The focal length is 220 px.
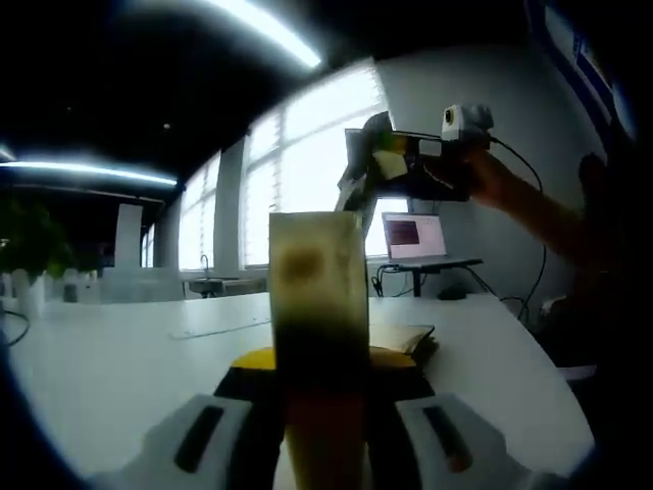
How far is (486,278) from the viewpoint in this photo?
991 mm

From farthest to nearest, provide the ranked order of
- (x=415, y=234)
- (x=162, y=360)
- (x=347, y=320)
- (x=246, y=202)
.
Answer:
(x=246, y=202) → (x=415, y=234) → (x=162, y=360) → (x=347, y=320)

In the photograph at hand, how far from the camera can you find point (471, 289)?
1025mm

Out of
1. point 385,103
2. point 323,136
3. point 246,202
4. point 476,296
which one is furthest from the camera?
point 246,202

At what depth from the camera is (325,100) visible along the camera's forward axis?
5.825 feet

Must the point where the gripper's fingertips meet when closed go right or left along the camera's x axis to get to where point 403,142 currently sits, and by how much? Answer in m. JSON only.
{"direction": "right", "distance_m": 0.108}

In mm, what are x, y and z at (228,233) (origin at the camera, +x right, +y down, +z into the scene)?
(-1324, -194, 2606)

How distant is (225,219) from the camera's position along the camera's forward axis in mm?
2655

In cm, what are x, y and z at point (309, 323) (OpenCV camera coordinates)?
(-0.7, 2.5, 7.0)

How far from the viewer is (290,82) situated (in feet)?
6.72

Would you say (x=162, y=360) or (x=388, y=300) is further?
(x=388, y=300)

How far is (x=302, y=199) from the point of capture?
1.87m

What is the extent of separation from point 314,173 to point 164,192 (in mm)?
5078

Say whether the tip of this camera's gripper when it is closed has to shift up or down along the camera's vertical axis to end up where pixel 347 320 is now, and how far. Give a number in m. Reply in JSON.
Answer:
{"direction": "up", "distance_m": 0.026}

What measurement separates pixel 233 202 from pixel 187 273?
1916 millimetres

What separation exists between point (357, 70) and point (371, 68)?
0.16 m

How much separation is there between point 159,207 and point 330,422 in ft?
23.11

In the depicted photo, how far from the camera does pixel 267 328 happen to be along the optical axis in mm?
474

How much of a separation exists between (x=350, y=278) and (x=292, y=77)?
2.82m

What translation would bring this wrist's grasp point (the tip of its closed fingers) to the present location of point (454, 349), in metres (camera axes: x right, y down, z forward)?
(0.190, 0.101, 0.134)

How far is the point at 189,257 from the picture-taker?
3525 mm

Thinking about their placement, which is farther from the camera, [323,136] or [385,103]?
[323,136]

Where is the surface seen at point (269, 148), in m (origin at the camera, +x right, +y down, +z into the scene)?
(-0.679, -1.133, 2.218)

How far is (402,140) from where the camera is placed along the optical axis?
10.54 inches

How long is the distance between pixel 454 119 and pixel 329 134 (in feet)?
5.63

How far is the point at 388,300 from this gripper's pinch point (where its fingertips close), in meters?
0.75

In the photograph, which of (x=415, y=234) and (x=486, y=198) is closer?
(x=486, y=198)
